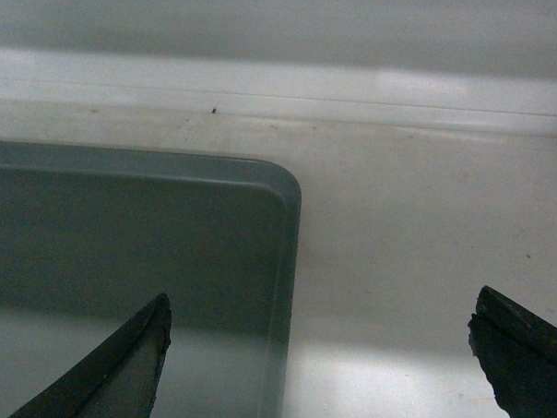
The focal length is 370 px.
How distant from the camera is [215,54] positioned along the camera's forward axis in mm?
293

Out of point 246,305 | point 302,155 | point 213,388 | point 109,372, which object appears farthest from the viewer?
point 302,155

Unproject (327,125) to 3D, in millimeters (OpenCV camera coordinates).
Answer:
(42, -71, 315)

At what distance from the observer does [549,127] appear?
29.9 centimetres

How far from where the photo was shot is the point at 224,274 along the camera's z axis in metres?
0.202

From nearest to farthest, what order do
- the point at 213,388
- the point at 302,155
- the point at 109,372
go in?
1. the point at 109,372
2. the point at 213,388
3. the point at 302,155

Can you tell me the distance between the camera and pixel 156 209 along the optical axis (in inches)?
9.42

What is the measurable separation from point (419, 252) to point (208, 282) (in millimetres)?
125

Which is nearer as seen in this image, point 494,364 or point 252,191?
point 494,364

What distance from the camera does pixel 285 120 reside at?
32.0cm

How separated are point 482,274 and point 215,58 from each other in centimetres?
24.6

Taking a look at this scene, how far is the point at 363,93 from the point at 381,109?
2.1 centimetres

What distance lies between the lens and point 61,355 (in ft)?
0.556

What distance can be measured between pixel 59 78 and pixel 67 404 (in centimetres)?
33.9

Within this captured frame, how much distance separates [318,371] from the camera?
0.167 metres

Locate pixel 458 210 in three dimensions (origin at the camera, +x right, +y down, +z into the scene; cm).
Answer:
(12.2, 0.1, 24.5)

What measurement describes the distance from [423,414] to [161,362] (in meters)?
0.121

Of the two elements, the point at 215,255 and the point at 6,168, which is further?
the point at 6,168

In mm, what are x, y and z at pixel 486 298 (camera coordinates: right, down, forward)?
(54, 23, 93)

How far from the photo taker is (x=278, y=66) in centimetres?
29.3

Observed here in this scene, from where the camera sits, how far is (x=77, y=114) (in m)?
0.328

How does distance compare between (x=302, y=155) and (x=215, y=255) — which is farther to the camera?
(x=302, y=155)

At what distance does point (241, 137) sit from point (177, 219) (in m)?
0.102
